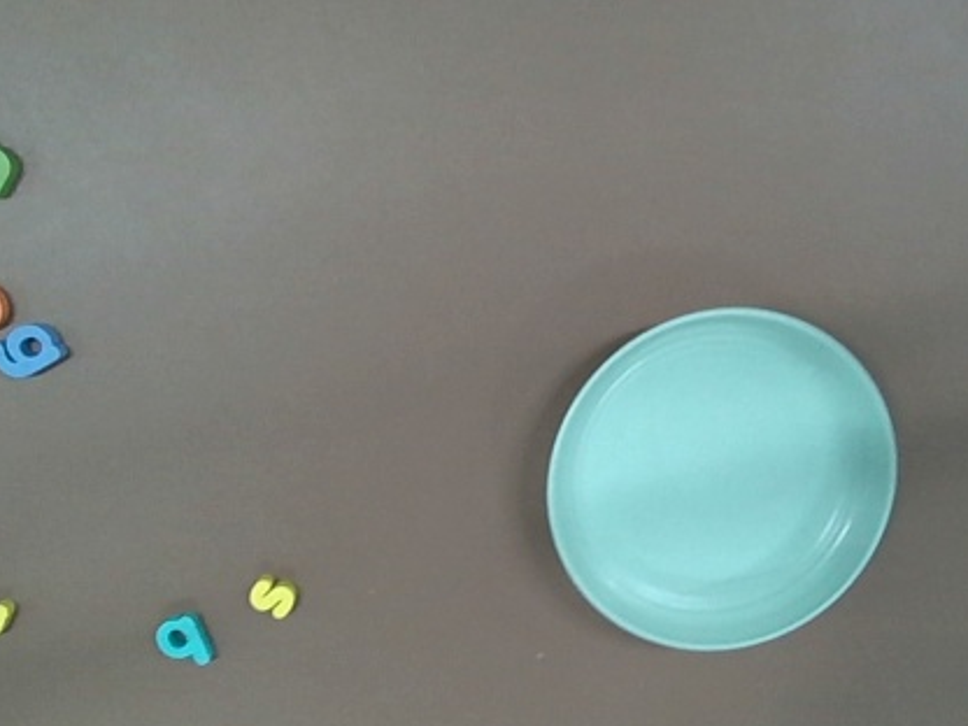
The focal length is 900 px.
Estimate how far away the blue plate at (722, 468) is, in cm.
51.0
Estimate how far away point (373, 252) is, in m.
0.48
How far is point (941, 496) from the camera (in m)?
0.54
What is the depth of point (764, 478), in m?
0.52
